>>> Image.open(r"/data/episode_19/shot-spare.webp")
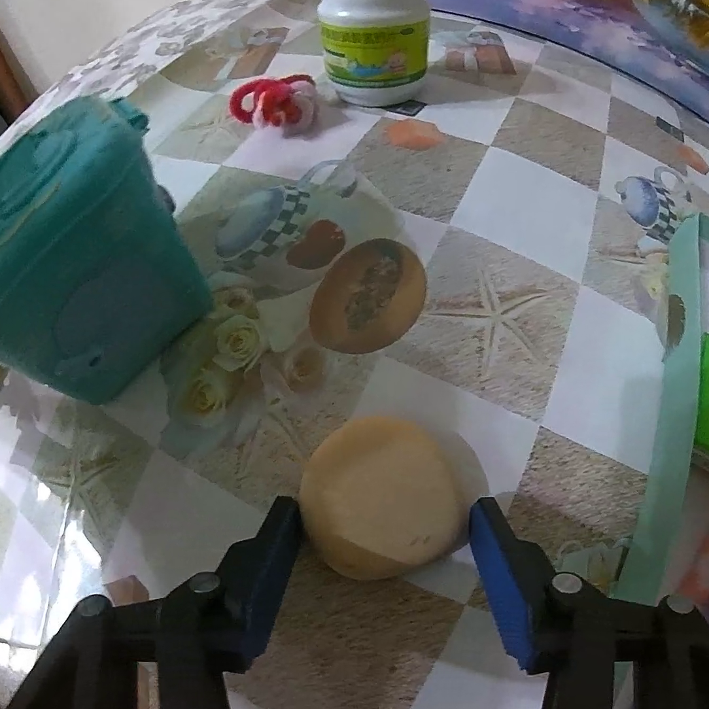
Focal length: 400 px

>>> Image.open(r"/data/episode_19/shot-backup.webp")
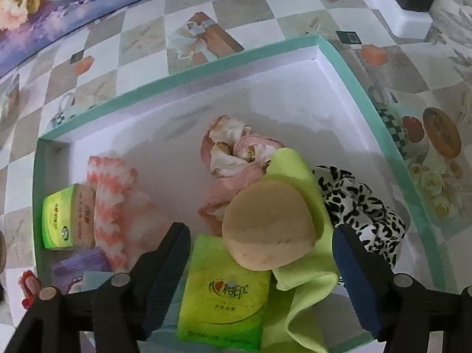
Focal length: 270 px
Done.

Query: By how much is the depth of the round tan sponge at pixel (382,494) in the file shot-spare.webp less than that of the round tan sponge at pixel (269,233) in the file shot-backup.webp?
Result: 0.021 m.
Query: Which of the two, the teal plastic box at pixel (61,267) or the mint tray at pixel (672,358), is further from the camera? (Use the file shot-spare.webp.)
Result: The mint tray.
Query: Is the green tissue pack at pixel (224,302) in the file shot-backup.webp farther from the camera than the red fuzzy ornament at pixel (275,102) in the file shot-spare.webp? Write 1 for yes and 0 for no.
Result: 0
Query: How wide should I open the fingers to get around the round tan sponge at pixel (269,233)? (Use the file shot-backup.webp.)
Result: 0.050 m.
